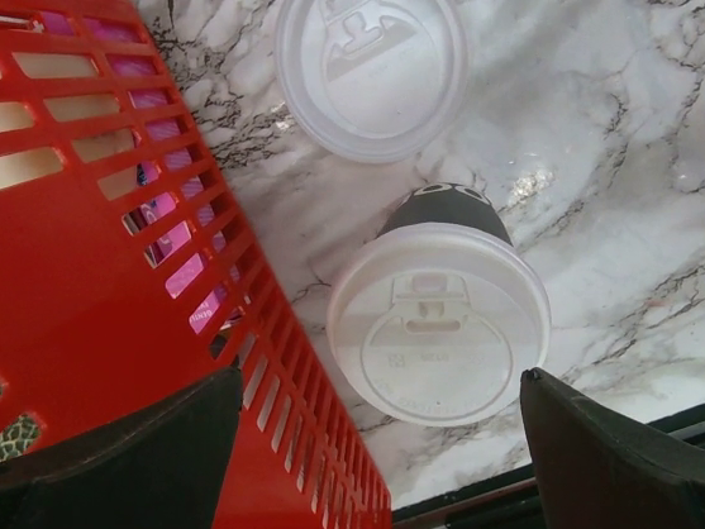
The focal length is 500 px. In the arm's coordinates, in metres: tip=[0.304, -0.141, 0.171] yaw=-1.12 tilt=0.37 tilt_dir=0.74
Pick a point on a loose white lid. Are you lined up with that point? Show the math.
Loose white lid: at (368, 70)
Where the gripper would land: (395, 310)
Error right in the image ~ -0.027 m
Error up in the image ~ 0.071 m
Image right, in the arm's axes = (cos(yaw), sin(yaw)) = (cos(-1.12), sin(-1.12)) = (0.436, -0.900)
Image up, in the arm's axes = (-sin(yaw), cos(yaw)) = (0.900, 0.436)
Move = error right * image right + error up * image up = -0.027 * (0.436, -0.900) + 0.071 * (0.900, 0.436) = (0.052, 0.055) m
Goal = tip + move = (0.304, -0.141) + (0.052, 0.055) = (0.356, -0.086) m
Length of the move = sqrt(0.052**2 + 0.055**2) = 0.076 m
Lined up (within 0.02 m)? 0.076 >= 0.02, so no
